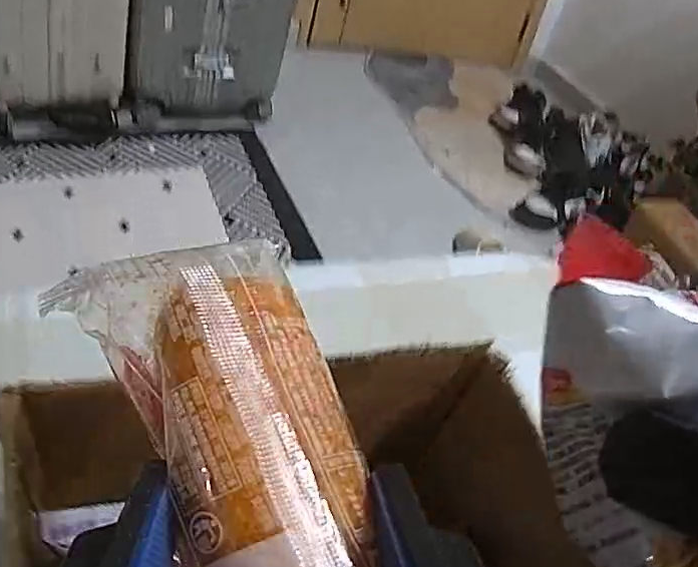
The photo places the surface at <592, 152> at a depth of 1.6m.
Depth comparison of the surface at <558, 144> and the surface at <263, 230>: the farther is the surface at <558, 144>.
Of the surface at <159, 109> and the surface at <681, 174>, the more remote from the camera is the surface at <681, 174>.
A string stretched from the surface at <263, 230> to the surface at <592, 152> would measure 1.0m.
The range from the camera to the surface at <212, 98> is 1.3m.
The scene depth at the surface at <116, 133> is 1.2m.
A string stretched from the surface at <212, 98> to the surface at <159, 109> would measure 0.1m.
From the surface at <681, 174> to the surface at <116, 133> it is 1.4m.
